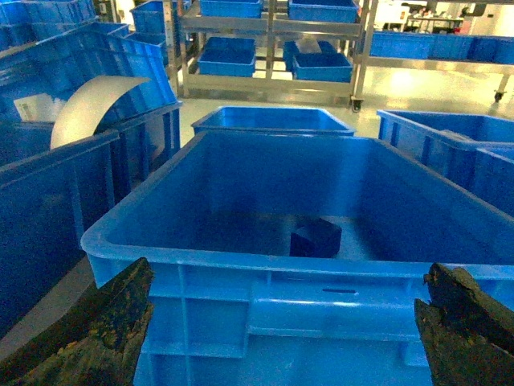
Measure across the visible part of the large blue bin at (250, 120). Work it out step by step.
Actual size: about 32.6 cm
Edges: (199, 120), (341, 121)
Size in pixels = sqrt((341 - 199)^2 + (121 - 120)^2) = 142 px
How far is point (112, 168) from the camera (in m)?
0.581
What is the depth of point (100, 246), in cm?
19.0
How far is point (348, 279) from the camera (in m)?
0.186
